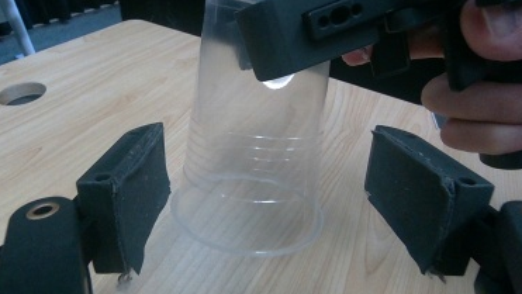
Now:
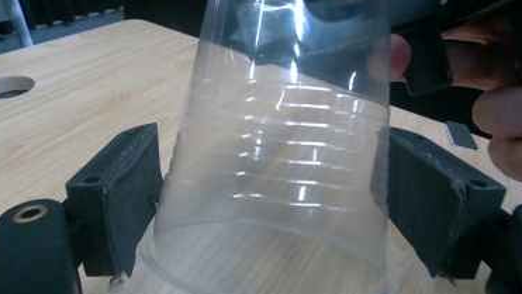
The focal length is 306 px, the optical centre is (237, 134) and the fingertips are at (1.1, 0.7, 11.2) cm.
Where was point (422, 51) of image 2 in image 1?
[385, 48]
